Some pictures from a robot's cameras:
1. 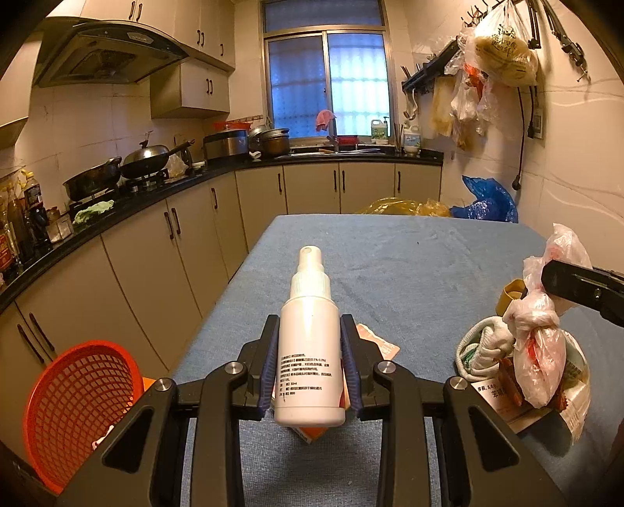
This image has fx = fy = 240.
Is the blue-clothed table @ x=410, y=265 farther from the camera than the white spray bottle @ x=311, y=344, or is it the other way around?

The blue-clothed table, by depth.

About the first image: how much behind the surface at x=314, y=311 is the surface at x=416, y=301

The surface at x=416, y=301 sits 6.2in further back.

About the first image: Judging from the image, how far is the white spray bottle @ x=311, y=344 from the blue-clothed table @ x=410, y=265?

Somewhere around 11.1in.

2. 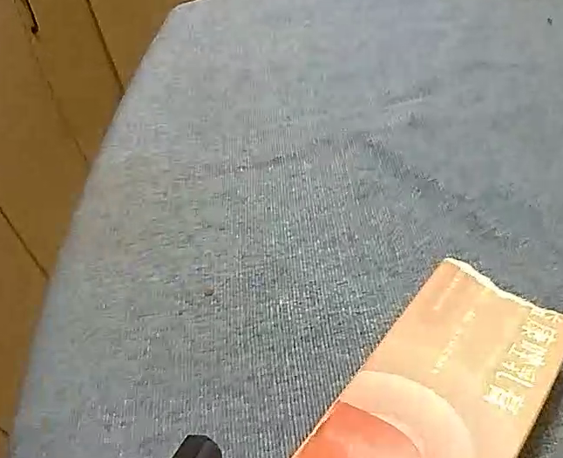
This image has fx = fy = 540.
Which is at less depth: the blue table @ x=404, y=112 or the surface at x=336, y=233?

The surface at x=336, y=233.

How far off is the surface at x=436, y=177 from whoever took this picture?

8.6in from the camera.

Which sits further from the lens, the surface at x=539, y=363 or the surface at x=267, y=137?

The surface at x=267, y=137, it's more distant.

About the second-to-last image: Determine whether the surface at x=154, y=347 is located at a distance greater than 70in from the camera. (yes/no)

No.

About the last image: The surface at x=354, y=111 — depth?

10.6in.

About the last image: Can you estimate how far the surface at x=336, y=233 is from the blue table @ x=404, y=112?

The distance is about 3.5in.

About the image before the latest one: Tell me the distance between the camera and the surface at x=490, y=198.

It's 26.8in away.

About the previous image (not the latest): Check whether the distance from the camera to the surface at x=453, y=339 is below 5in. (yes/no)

No.

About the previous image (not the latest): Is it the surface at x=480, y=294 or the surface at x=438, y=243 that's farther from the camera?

That's the surface at x=438, y=243.

